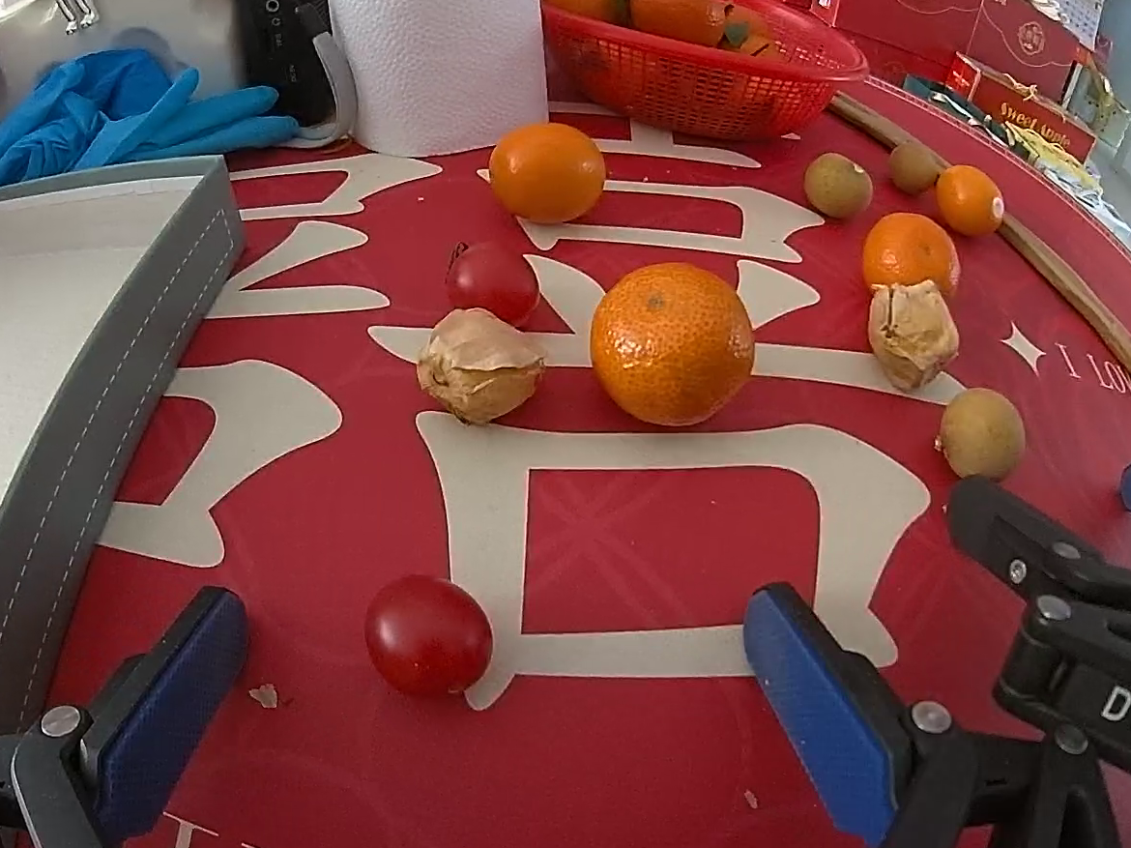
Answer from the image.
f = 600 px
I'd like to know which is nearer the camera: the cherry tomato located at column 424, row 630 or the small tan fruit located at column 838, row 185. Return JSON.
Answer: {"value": "cherry tomato"}
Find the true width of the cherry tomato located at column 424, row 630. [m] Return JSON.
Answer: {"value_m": 0.022}
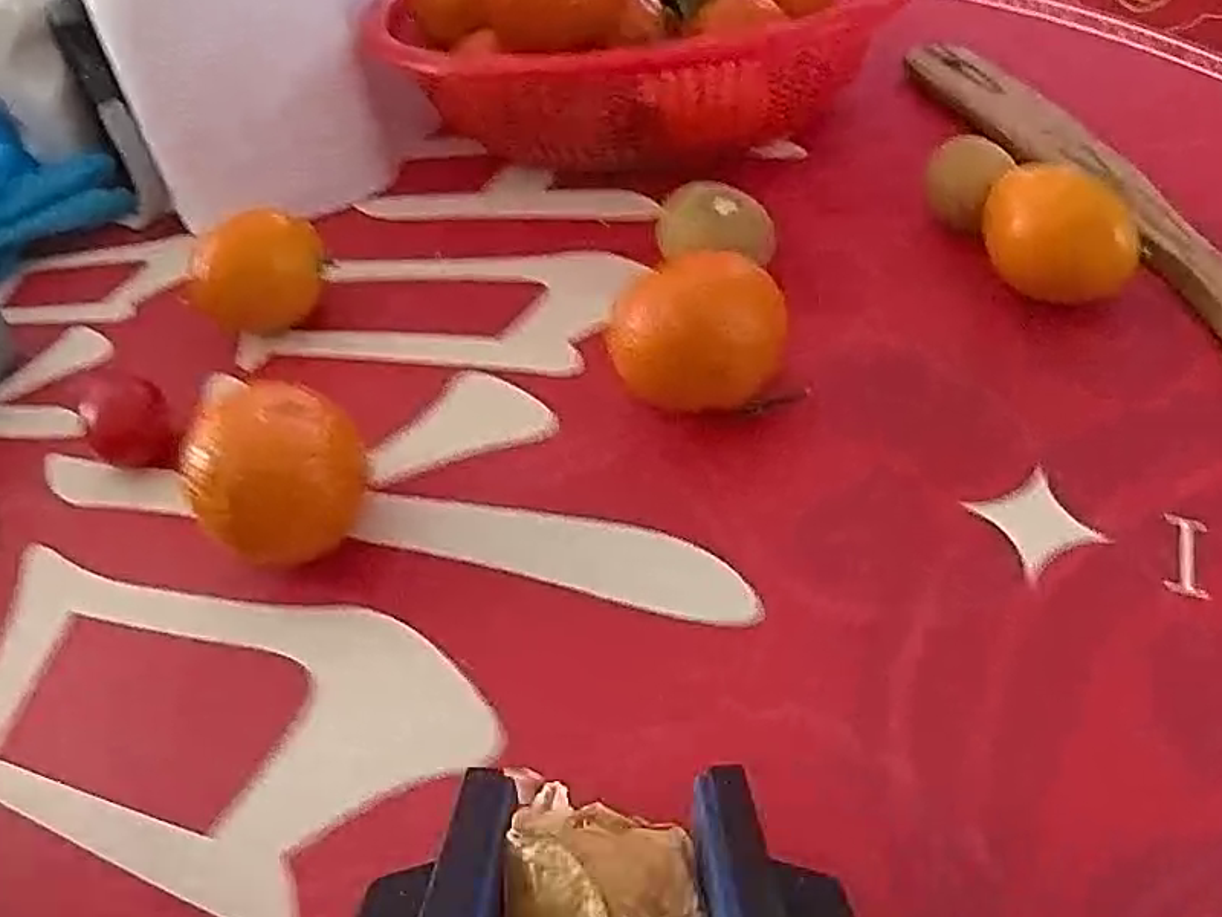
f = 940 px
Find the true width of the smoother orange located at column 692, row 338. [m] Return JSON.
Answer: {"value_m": 0.035}
